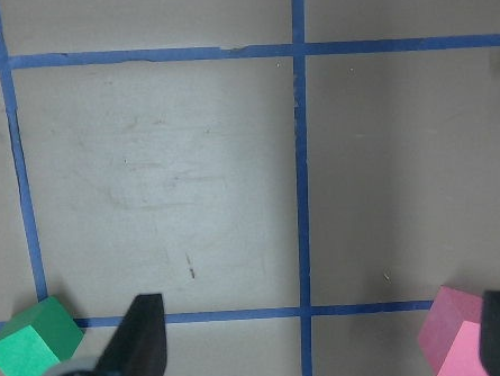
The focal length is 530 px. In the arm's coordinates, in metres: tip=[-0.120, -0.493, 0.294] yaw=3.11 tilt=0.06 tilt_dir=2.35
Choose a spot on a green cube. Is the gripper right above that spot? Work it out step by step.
Green cube: at (42, 337)
Going straight down, the gripper lands at: (290, 135)
Gap right in the image ≈ -0.213 m
Gap up in the image ≈ -0.159 m
Image right, in the arm's axes = (cos(yaw), sin(yaw)) = (cos(3.11), sin(3.11)) = (-1.000, 0.032)
Image up, in the arm's axes = (-sin(yaw), cos(yaw)) = (-0.032, -1.000)
Move = gap right × image right + gap up × image up = -0.213 × (-1.000, 0.032) + (-0.159) × (-0.032, -1.000) = (0.218, 0.152) m
Goal = tip + move = (-0.120, -0.493) + (0.218, 0.152) = (0.098, -0.341) m
Distance to move = √(0.218² + 0.152²) = 0.266 m
Lined up (within 0.02 m)? 0.266 ≥ 0.02, so no
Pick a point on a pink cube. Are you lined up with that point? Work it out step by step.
Pink cube: at (448, 339)
Going straight down, the gripper lands at: (290, 135)
Gap right in the image ≈ 0.129 m
Gap up in the image ≈ -0.170 m
Image right, in the arm's axes = (cos(yaw), sin(yaw)) = (cos(3.11), sin(3.11)) = (-1.000, 0.032)
Image up, in the arm's axes = (-sin(yaw), cos(yaw)) = (-0.032, -1.000)
Move = gap right × image right + gap up × image up = 0.129 × (-1.000, 0.032) + (-0.170) × (-0.032, -1.000) = (-0.124, 0.174) m
Goal = tip + move = (-0.120, -0.493) + (-0.124, 0.174) = (-0.244, -0.319) m
Distance to move = √((-0.124)² + 0.174²) = 0.214 m
Lined up (within 0.02 m)? 0.214 ≥ 0.02, so no
